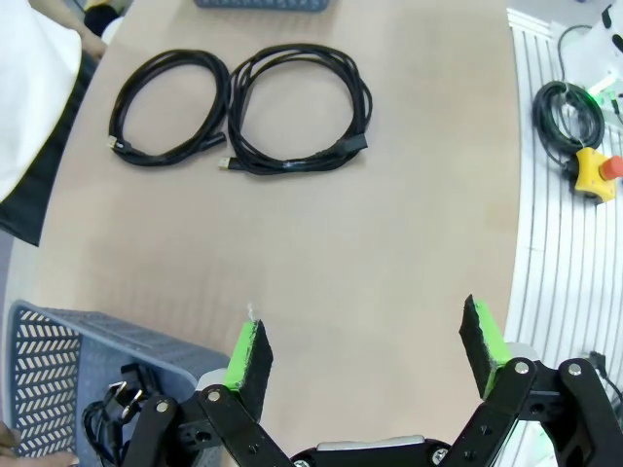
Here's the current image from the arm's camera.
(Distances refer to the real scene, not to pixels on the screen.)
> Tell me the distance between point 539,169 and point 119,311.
661 mm
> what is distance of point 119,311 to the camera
369 mm
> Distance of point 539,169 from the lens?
505 mm
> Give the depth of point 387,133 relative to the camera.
383 mm
